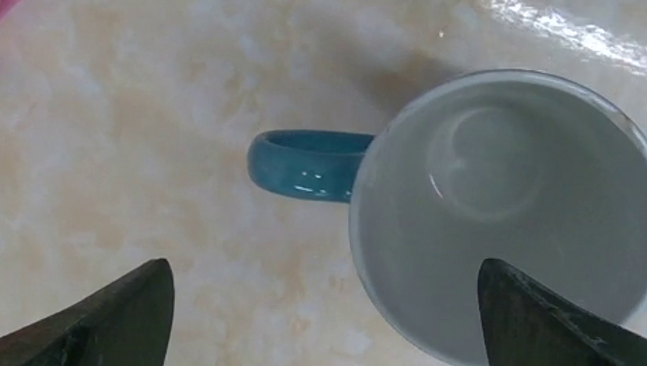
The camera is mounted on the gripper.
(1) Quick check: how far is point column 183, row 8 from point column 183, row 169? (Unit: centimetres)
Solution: 7
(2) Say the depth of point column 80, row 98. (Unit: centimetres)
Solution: 28
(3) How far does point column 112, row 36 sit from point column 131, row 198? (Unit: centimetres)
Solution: 8
